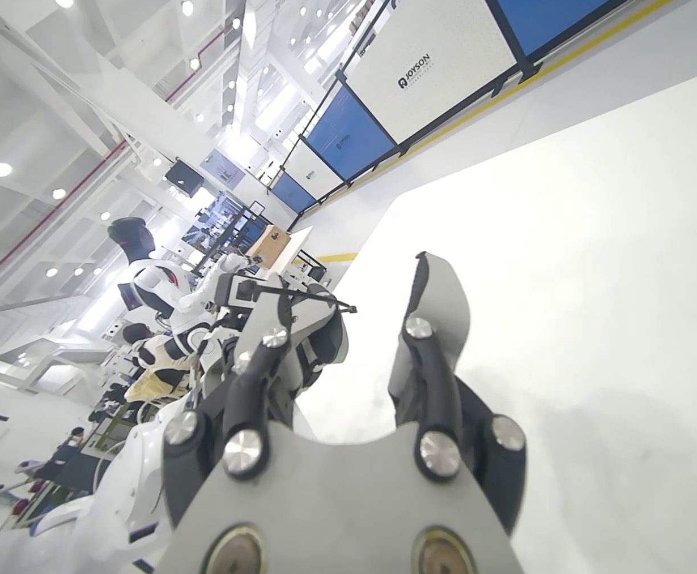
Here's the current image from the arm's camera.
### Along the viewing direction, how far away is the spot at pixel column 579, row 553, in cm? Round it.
Looks like 15 cm.

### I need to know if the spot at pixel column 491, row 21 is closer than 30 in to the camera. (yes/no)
no

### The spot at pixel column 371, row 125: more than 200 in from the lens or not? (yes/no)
no

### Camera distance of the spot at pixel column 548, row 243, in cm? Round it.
About 28 cm from the camera.

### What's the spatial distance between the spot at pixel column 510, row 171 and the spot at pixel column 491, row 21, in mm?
Just about 2328 mm.

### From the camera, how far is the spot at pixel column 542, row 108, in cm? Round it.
150 cm or so.

